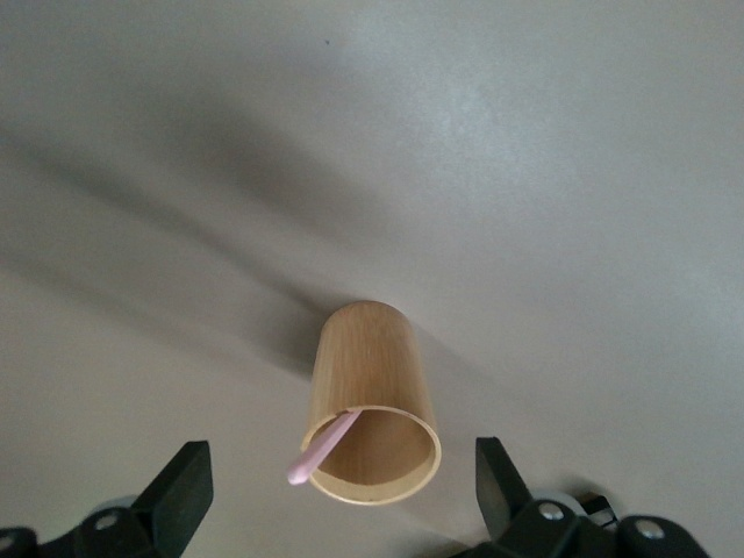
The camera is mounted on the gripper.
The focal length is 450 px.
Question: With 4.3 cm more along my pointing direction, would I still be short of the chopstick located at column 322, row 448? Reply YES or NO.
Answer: NO

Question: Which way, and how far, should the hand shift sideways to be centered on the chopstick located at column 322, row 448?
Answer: 1.1 cm left, more or less.

